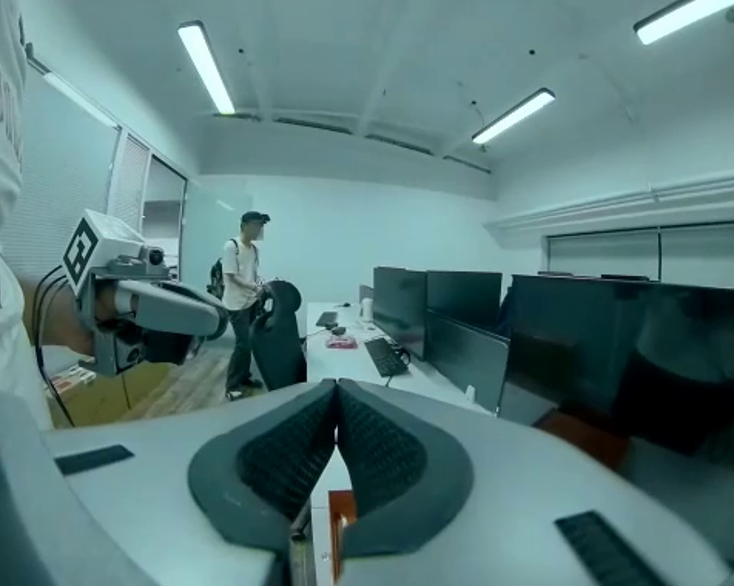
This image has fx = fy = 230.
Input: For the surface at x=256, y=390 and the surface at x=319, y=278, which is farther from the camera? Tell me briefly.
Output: Farther: the surface at x=319, y=278
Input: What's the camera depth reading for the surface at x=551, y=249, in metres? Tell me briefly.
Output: About 3.38 m.
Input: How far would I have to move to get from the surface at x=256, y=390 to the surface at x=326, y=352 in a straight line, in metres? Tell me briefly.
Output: 1.27 m or so.
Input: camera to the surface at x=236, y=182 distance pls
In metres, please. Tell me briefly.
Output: Somewhere near 2.80 m.
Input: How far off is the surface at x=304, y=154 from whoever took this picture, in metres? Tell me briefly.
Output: Estimated at 3.07 m.
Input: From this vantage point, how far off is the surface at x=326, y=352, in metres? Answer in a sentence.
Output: That's 1.26 m.
